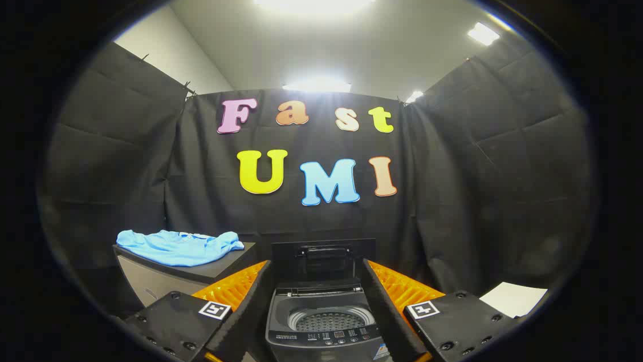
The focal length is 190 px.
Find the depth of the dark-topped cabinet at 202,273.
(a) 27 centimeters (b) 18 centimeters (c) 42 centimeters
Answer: a
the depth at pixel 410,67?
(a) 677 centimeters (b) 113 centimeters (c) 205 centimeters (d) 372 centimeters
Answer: c
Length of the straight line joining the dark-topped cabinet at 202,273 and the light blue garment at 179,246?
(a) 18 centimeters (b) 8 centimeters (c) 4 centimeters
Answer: a
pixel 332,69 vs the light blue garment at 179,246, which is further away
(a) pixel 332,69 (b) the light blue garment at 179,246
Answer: a
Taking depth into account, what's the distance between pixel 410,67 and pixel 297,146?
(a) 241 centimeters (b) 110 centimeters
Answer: a
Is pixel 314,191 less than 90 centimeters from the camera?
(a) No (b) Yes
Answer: a
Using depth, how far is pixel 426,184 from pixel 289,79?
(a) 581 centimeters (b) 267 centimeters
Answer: b
